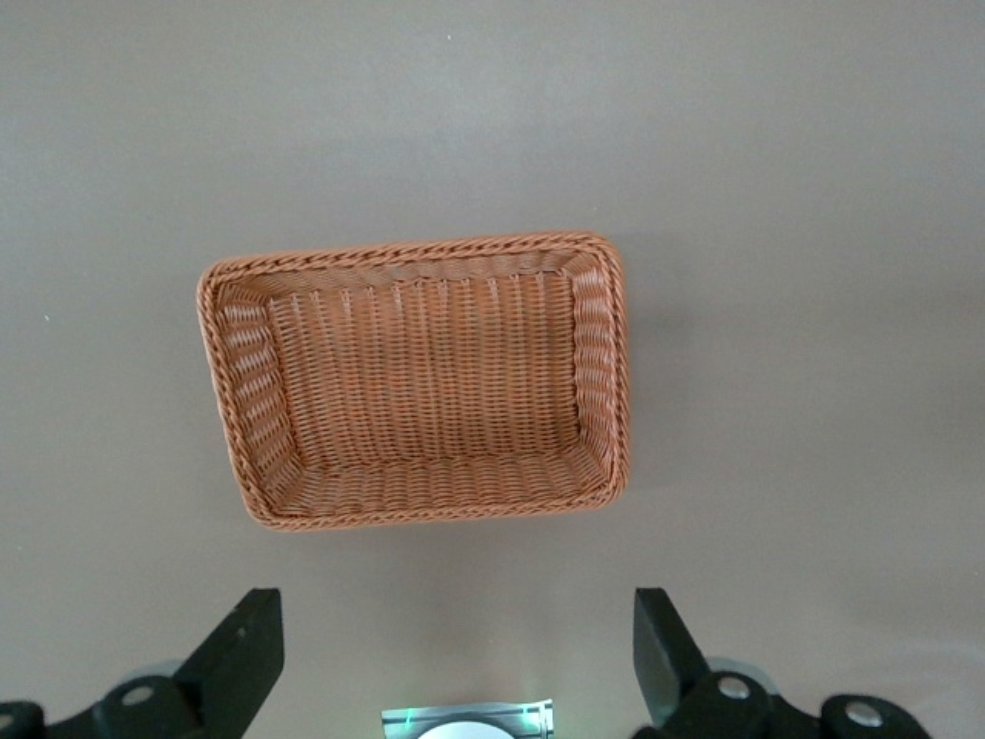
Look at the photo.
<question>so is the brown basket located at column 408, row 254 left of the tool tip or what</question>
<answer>yes</answer>
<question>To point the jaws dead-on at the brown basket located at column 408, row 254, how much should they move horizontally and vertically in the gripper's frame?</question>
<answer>Move the gripper 2.4 inches to the left and 5.1 inches up.</answer>
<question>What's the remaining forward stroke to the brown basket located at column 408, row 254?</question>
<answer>Close to 12.5 inches.</answer>
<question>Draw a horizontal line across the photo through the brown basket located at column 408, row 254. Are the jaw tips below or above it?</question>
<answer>The jaw tips appear below the brown basket located at column 408, row 254 in the photo.</answer>
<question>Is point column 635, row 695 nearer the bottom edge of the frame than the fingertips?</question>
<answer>Yes.</answer>
